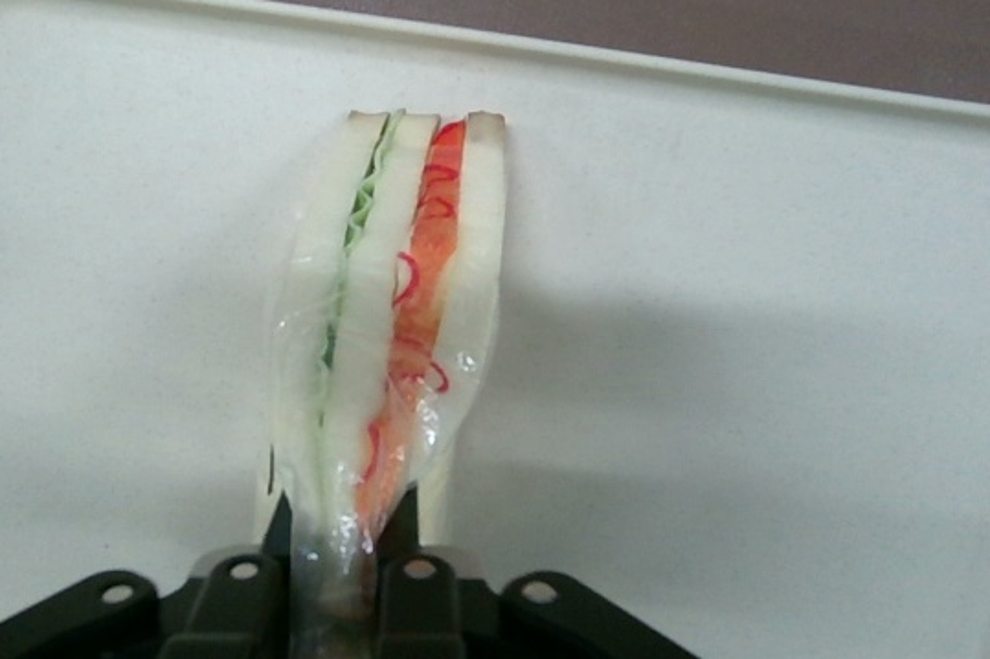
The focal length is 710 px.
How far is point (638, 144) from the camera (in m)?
0.210
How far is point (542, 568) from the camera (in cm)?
23.0
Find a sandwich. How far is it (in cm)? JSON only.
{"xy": [386, 318], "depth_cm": 15.2}
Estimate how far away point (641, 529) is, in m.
0.227
